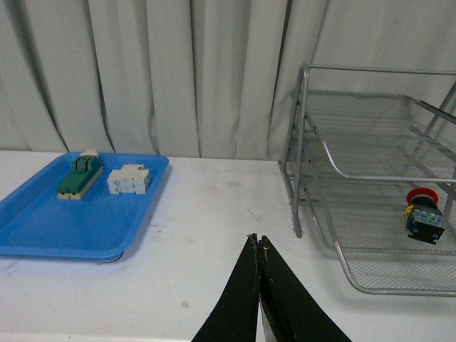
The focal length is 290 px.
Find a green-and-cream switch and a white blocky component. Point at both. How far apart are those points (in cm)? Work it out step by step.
Green-and-cream switch: pixel (79, 176), depth ≈ 59.6 cm
White blocky component: pixel (127, 180), depth ≈ 57.9 cm
Difference across the image ≈ 10.8 cm
Depth difference = 59.6 − 57.9 = 1.7 cm
Distance = √(difference across the image² + depth difference²) = √(10.8² + 1.7²) = 10.9 cm
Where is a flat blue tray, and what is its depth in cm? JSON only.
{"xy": [43, 228], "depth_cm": 49.5}
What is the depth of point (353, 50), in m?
0.58
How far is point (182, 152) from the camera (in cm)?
72.0
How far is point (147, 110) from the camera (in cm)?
66.3
